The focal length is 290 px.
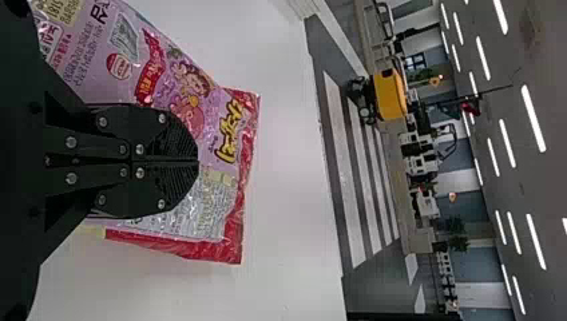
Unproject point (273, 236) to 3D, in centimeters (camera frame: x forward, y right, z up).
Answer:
(37.8, -1.9, -10.0)

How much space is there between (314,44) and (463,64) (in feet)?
32.119

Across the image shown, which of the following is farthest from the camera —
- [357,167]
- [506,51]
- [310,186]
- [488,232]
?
[488,232]

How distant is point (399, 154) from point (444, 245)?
27.733 feet

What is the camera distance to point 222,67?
1.190 feet

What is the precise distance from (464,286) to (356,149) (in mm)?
12514

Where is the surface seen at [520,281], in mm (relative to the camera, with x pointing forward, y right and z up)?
(9274, 7494, -3943)

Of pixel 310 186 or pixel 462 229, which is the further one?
pixel 462 229

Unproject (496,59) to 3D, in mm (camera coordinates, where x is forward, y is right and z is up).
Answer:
(6663, 4831, 2312)

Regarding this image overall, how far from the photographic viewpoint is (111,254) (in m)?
0.203

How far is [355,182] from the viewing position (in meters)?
3.693

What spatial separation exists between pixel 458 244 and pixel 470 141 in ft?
15.820

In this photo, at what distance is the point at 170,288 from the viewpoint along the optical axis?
0.232 meters

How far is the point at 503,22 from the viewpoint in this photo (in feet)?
18.264

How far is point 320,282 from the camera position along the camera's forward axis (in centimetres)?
46.9

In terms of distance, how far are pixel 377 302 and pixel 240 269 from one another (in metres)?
3.806

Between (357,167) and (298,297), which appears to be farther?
(357,167)

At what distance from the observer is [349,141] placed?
12.735ft

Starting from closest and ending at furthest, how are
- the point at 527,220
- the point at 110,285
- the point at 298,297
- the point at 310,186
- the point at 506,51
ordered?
the point at 110,285 < the point at 298,297 < the point at 310,186 < the point at 506,51 < the point at 527,220

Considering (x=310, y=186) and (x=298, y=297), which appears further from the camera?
(x=310, y=186)

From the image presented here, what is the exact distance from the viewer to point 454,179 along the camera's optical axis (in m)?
13.896

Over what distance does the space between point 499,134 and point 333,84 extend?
6.611 m

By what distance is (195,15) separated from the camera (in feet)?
1.112
